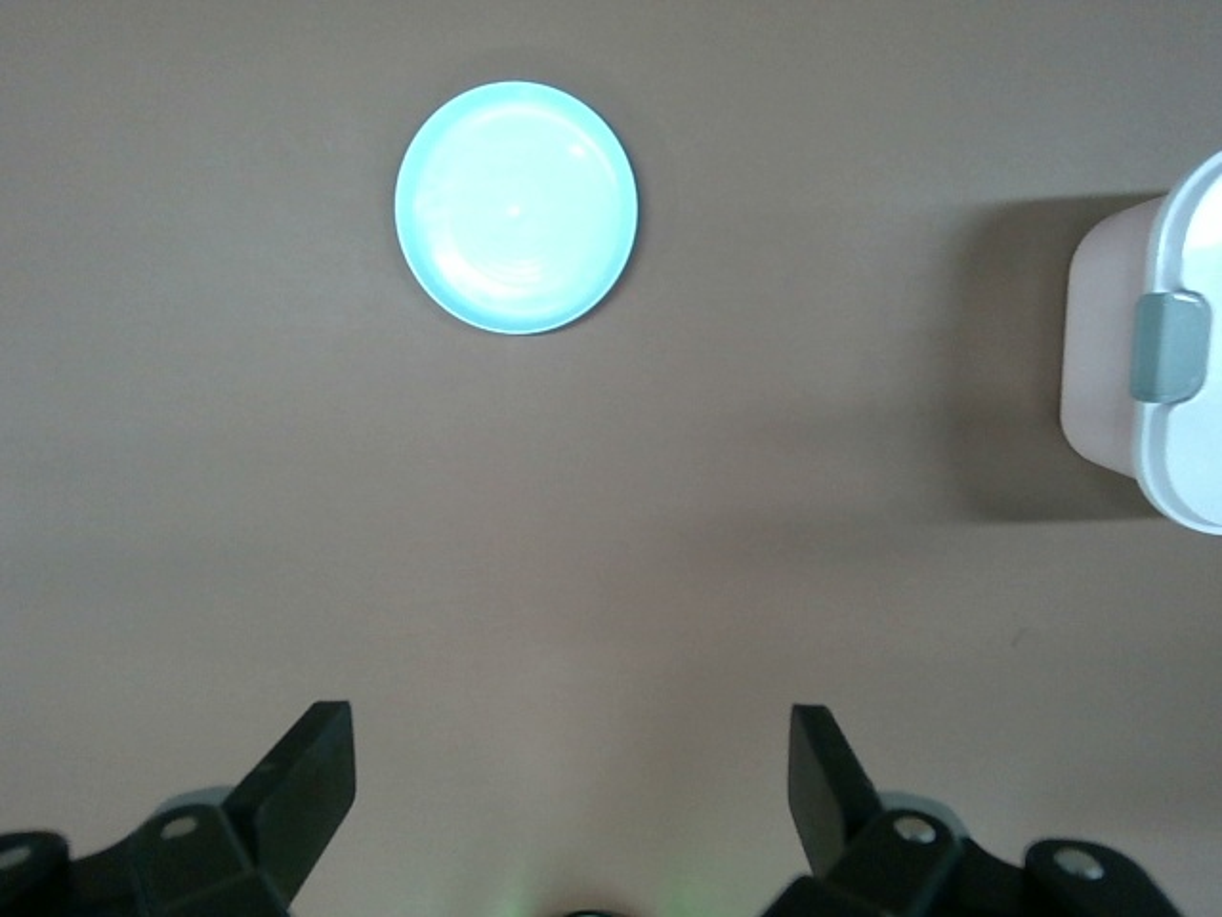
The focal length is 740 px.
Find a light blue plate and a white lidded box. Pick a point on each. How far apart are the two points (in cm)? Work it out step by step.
Light blue plate: pixel (514, 180), depth ≈ 57.2 cm
White lidded box: pixel (1146, 381), depth ≈ 44.4 cm
Offset across the image ≈ 43.5 cm
Depth offset = 57.2 − 44.4 = 12.8 cm
Straight-line distance = √(offset across the image² + depth offset²) = √(43.5² + 12.8²) = 45.3 cm
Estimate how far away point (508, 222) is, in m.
0.577
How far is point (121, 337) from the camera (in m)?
0.605
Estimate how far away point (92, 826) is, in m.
0.684
